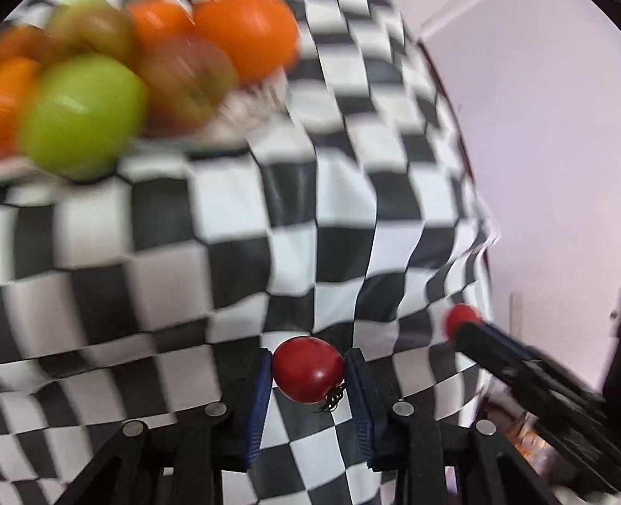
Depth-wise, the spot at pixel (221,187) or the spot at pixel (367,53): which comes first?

The spot at pixel (221,187).

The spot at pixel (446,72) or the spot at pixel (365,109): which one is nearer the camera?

The spot at pixel (365,109).

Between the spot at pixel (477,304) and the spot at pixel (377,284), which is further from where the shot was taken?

The spot at pixel (477,304).

